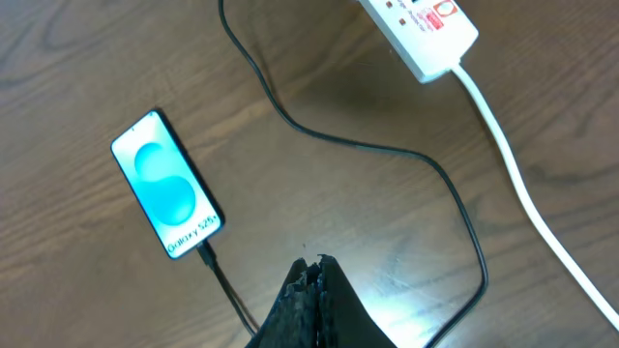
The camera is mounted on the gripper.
Splitting the picture with one vertical line so the white adapter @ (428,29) and the phone land on different sides, which side gets the white adapter: right or left?
Answer:
Right.
Pushing the phone over toward the white adapter: right or left, camera view?
Answer:
Right.
If a level laser beam moves downward across the image from its top, which of the phone or the white adapter does it cross first?
Answer:
The white adapter.
